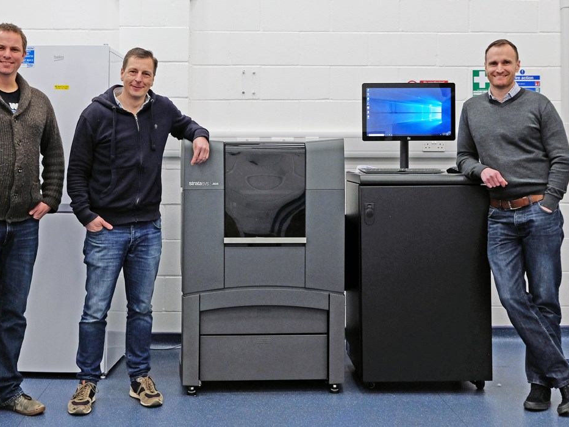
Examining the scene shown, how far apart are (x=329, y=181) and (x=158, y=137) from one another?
71 cm

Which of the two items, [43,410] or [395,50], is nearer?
[43,410]

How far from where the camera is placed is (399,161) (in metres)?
3.01

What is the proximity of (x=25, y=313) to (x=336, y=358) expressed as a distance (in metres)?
1.36

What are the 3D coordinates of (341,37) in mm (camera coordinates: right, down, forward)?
(312, -976, 3321)

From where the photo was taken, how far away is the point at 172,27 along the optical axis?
10.2 feet

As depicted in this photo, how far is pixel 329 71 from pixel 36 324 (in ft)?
6.57

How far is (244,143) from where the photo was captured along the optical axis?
244 centimetres

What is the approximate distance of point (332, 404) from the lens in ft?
7.76

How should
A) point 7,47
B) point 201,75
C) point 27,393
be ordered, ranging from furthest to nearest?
point 201,75 > point 27,393 > point 7,47

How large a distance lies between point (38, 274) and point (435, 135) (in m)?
1.89

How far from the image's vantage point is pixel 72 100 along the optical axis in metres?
2.57

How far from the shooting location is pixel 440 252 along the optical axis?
2.49 m

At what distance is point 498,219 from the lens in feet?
7.82

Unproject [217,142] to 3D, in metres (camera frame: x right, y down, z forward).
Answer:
(-0.27, -0.29, 2.41)

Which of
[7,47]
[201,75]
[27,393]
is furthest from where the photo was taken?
[201,75]

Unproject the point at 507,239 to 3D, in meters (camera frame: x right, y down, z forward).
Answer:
(0.86, 0.10, 2.36)

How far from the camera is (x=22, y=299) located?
7.04 feet

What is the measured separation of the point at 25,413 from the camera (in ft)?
7.09

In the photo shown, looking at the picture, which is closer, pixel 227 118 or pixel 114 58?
pixel 114 58

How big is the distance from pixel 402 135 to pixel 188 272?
1150mm

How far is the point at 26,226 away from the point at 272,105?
5.28 ft

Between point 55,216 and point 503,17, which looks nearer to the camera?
point 55,216
